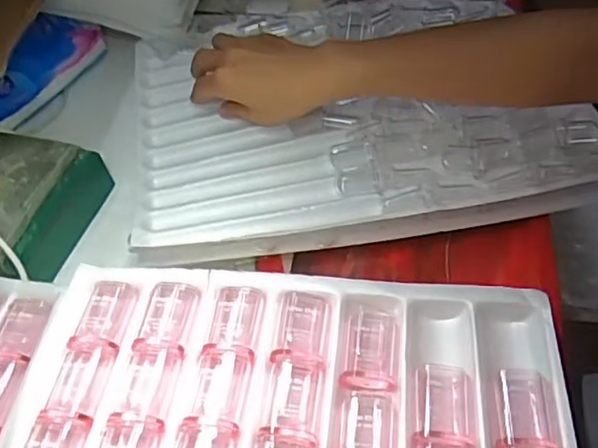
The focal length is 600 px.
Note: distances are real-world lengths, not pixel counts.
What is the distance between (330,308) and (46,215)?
250 millimetres

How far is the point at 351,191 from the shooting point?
1.522 ft

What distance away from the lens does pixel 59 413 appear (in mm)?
349

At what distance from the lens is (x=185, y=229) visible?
451mm

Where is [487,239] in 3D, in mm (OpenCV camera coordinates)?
(153, 11, 479)

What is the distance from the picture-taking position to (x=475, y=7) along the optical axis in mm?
601

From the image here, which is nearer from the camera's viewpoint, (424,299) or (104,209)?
(424,299)

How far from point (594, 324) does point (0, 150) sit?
723 mm

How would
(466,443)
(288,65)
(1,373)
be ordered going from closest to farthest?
1. (466,443)
2. (1,373)
3. (288,65)

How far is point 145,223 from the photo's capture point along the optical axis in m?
0.464

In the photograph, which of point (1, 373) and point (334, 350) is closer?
point (334, 350)

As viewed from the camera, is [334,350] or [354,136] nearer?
[334,350]

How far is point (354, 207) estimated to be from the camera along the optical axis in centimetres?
45.2

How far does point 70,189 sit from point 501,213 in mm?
348

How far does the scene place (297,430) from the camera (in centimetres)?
33.4

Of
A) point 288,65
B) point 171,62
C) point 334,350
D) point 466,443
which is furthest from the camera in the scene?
point 171,62

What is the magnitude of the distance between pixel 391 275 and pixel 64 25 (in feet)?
1.429

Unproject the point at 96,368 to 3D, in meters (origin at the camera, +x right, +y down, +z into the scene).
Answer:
(-0.116, 0.082, 0.368)

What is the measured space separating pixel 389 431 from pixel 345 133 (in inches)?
9.85

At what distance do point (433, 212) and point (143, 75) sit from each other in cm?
32.7

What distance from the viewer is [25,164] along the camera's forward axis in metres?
0.505

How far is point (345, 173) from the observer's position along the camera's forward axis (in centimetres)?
47.3

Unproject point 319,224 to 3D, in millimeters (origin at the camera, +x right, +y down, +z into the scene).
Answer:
(16, -2, 445)
